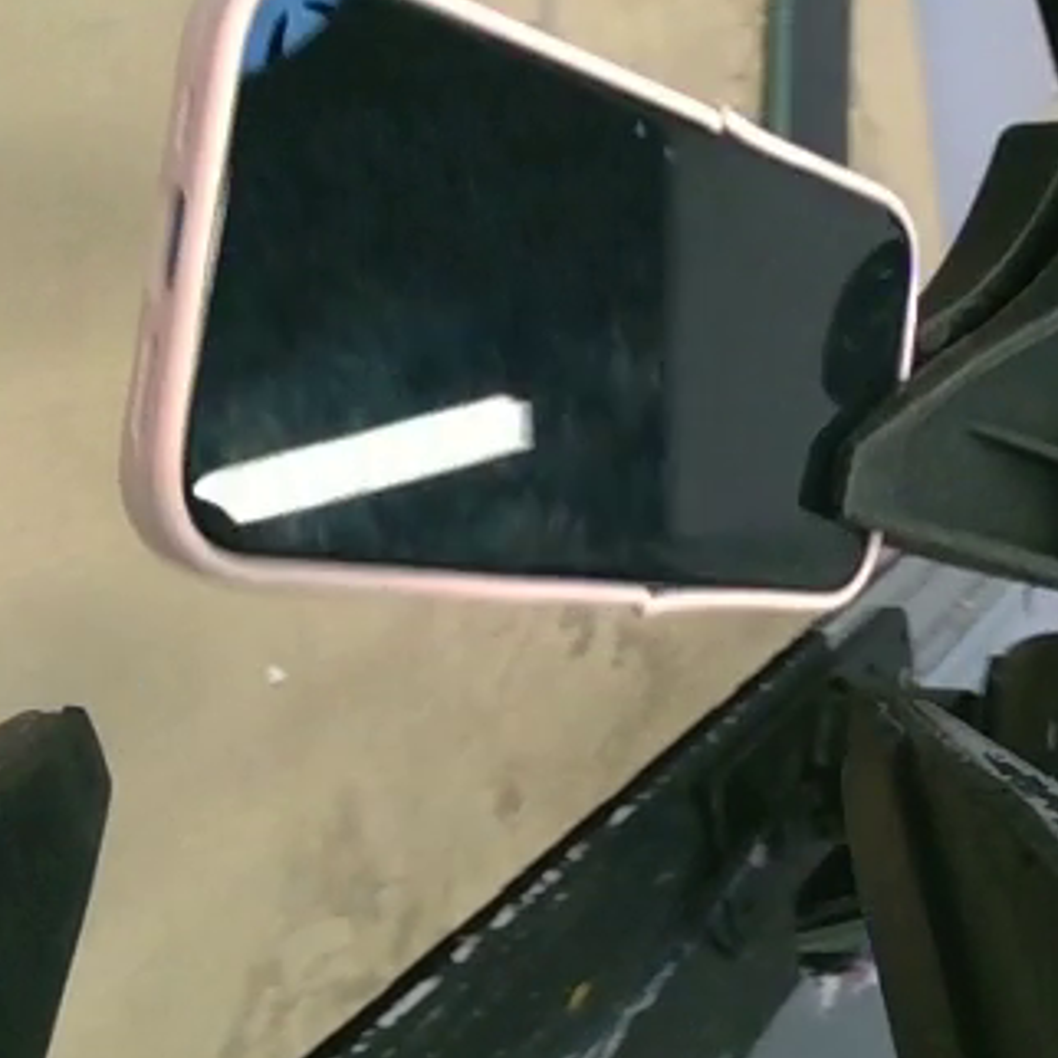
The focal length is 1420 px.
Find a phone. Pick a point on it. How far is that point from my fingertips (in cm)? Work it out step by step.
Where the fingertips would meet: pixel (479, 733), depth ≈ 14.8 cm
Phone: pixel (517, 333), depth ≈ 18.7 cm
Forward = object depth − fingertip depth = 18.7 − 14.8 = 3.9 cm
Right of the fingertips ≈ 0.3 cm
Down from the fingertips ≈ -4.6 cm
Total distance = √(forward² + right² + down²) = √(3.9² + 0.3² + (-4.6)²) = 6.0 cm
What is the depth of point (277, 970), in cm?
35.3
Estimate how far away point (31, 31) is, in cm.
30.1
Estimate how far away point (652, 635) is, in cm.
50.5
